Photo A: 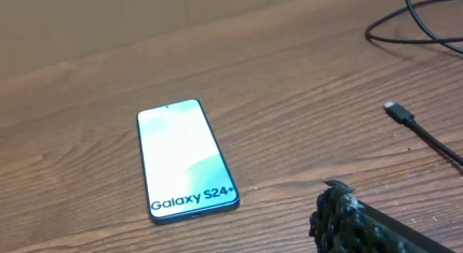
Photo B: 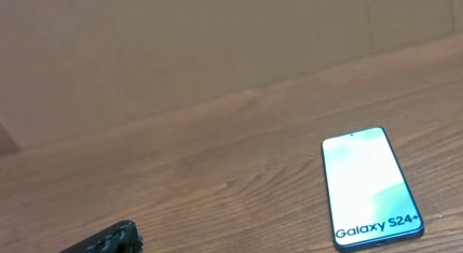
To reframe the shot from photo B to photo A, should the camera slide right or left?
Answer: right
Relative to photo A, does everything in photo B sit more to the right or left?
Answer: right
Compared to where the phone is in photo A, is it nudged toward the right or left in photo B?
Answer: right
